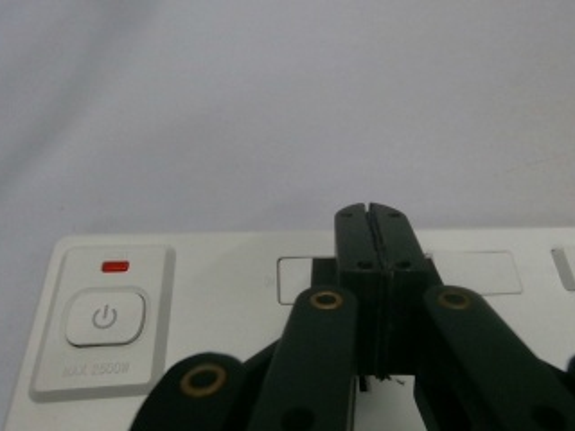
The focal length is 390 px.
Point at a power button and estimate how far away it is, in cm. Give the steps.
Position in the image: (106, 311)
Opposite edges: (69, 317), (142, 317)
Size in pixels = 142 - 69 = 73 px
Physical size: about 1.8 cm
Distance from the camera = focal length * physical size / size in pixels = 390 * 1.8 / 73 = 9.6 cm
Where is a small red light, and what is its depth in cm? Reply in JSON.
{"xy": [112, 264], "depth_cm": 10.4}
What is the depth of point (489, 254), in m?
0.122
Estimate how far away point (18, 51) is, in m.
0.168
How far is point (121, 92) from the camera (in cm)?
16.4
